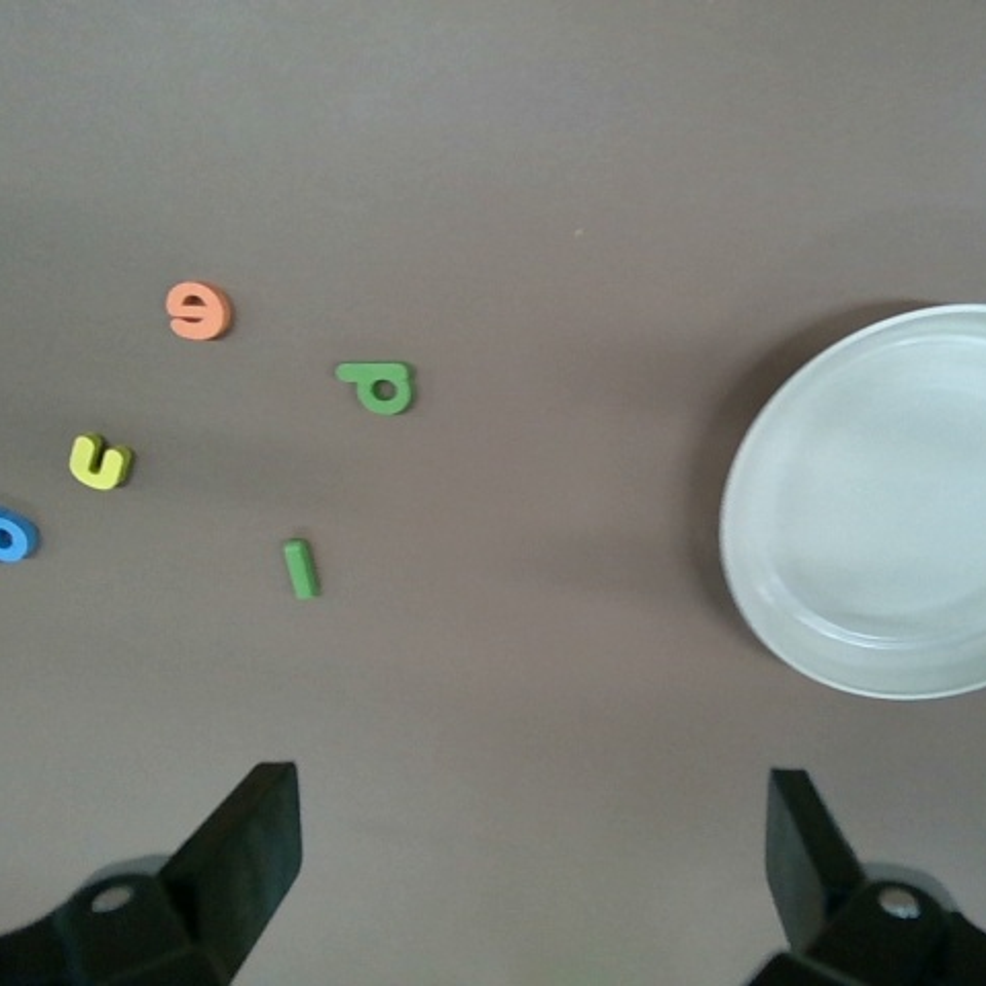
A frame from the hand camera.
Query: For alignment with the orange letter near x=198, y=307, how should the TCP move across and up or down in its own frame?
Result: left 0.163 m, up 0.121 m
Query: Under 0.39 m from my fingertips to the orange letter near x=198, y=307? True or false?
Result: true
